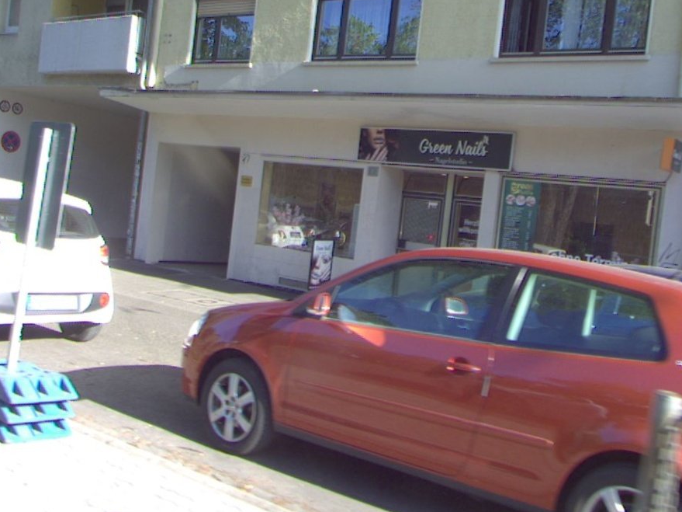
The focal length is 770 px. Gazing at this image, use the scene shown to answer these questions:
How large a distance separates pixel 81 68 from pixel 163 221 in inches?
160

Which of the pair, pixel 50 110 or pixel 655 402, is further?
pixel 50 110

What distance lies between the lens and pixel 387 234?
14075mm

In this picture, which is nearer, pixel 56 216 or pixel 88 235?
pixel 56 216

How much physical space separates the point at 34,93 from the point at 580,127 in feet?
50.7

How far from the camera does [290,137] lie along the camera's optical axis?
14825mm

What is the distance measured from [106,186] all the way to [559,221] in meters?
14.5

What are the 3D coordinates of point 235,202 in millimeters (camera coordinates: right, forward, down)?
(-2599, 18971, -1285)

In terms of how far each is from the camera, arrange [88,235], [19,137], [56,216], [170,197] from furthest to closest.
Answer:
[19,137] → [170,197] → [88,235] → [56,216]

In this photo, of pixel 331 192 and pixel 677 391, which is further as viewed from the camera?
pixel 331 192

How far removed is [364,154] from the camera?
13811 mm

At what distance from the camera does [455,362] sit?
4.02m

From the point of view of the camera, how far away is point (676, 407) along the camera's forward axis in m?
3.47

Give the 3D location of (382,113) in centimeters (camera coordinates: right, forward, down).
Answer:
(72, 1292, -232)

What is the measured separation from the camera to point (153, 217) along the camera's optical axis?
56.1ft

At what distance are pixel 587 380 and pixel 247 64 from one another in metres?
13.2

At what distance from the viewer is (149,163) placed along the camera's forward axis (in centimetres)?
1712

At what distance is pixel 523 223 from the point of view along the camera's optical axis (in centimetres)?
1212

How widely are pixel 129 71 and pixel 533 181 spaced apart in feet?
31.4

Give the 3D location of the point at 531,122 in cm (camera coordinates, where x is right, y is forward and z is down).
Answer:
(295, 1174, -199)

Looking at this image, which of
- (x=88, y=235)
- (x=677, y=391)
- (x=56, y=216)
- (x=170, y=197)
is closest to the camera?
(x=677, y=391)

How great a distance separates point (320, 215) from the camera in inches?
686

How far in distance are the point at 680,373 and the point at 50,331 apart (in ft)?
22.0
